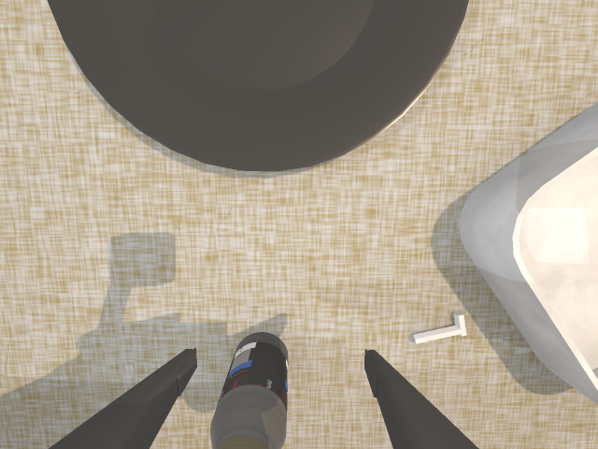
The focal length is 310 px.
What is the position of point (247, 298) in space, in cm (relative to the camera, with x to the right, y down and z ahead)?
(-4.0, 5.7, 23.6)

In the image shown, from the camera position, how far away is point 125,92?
199 millimetres

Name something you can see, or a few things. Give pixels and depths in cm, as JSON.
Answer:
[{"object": "bottle", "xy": [253, 397], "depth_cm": 16.8}, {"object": "hex key", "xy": [444, 331], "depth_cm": 23.7}]

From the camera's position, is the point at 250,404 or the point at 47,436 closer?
the point at 250,404

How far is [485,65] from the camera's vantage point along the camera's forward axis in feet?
0.711

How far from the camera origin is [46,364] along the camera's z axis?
24.0 cm

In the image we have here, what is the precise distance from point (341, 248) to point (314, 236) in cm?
2.3

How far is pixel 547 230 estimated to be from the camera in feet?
0.757

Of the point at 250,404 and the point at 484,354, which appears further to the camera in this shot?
the point at 484,354

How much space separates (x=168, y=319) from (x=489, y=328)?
0.251 meters

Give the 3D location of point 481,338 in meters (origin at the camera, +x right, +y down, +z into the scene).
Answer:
(0.145, 0.090, 0.244)

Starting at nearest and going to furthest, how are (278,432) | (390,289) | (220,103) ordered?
(278,432), (220,103), (390,289)

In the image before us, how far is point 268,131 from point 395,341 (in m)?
0.187

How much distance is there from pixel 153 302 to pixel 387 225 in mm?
187

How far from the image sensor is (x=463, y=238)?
228 millimetres

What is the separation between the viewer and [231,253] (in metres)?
0.231

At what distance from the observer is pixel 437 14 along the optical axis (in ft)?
0.647

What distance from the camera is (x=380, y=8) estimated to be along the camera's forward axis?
205 mm
